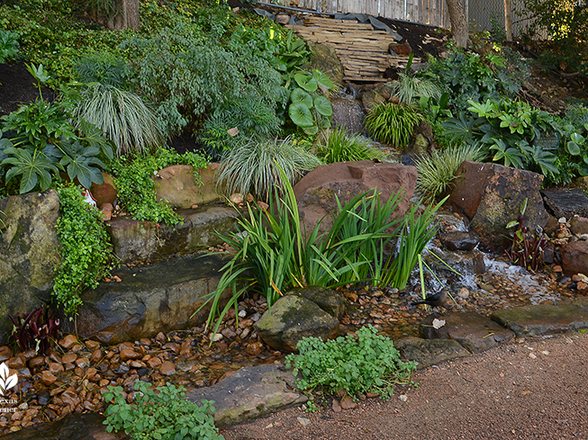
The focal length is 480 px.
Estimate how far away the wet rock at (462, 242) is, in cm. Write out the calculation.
Endpoints: (440, 239), (479, 239)
True span ≈ 35.3 cm
Apparent span = 479 - 440 = 39 px
Distance from the camera = focal length × true span / apparent span = 480 × 35.3 / 39 = 434.5 cm
